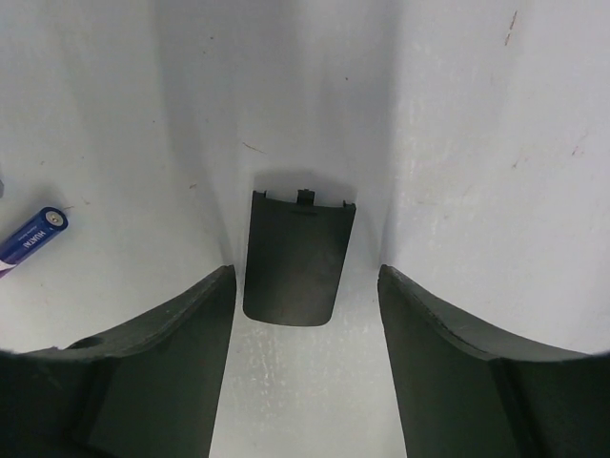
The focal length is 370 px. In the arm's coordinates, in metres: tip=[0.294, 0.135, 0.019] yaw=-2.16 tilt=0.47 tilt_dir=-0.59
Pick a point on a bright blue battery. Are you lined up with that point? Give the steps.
Bright blue battery: at (50, 221)
Spot straight below the gripper: (306, 268)
Error right in the image ≈ -0.096 m
Error up in the image ≈ 0.025 m
Image right, in the arm's axes = (cos(yaw), sin(yaw)) = (cos(-2.16), sin(-2.16)) = (-0.556, -0.831)
Image up, in the arm's axes = (-sin(yaw), cos(yaw)) = (0.831, -0.556)
Move = error right × image right + error up × image up = -0.096 × (-0.556, -0.831) + 0.025 × (0.831, -0.556) = (0.074, 0.066) m
Goal = tip + move = (0.294, 0.135) + (0.074, 0.066) = (0.368, 0.201) m
Distance to move = √(0.074² + 0.066²) = 0.099 m
Lined up (within 0.02 m)? 0.099 ≥ 0.02, so no
